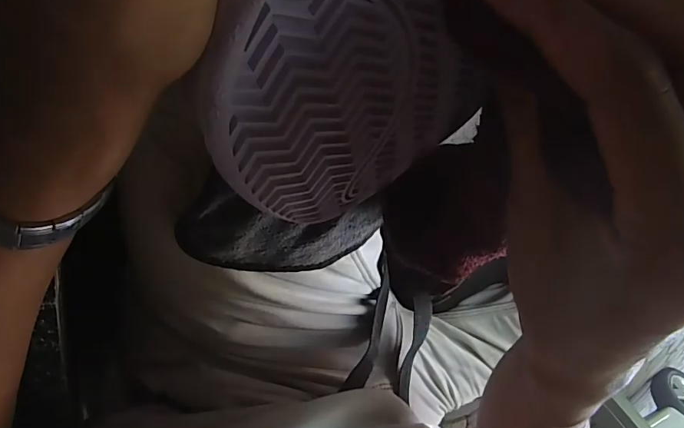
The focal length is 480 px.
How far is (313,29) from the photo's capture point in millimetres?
103

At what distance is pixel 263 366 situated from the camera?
326 millimetres

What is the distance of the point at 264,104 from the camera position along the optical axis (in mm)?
113

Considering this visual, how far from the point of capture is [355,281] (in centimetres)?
32.9

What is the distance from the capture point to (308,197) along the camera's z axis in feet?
0.52

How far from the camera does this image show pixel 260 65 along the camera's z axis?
0.340 ft
